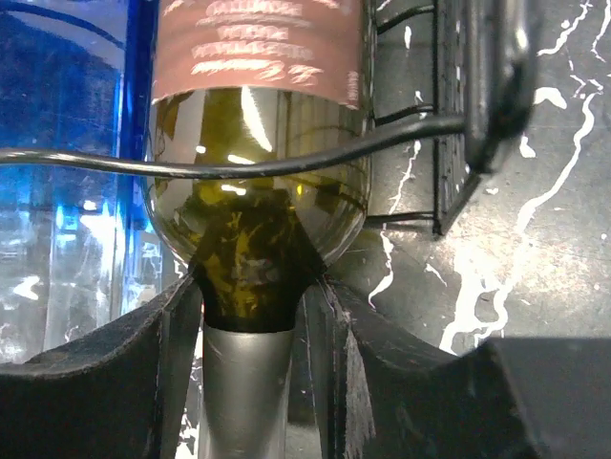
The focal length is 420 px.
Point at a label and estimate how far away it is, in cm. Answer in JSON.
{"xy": [263, 43], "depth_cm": 10.4}
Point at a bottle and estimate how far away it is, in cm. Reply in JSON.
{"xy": [263, 71], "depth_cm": 10.3}
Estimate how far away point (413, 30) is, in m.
0.186
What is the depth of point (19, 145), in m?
0.146
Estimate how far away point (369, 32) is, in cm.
12.7
